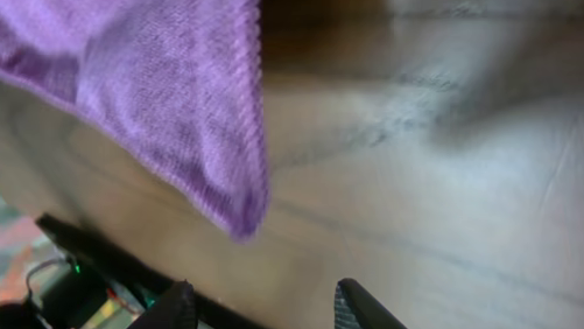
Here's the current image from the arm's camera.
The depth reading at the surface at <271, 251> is 194 millimetres.
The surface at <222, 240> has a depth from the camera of 222 millimetres.
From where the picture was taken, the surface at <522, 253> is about 108 millimetres away.
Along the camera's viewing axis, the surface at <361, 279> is 163 millimetres out.
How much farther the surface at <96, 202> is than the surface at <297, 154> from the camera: 201 millimetres.
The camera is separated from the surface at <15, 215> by 1040 millimetres.
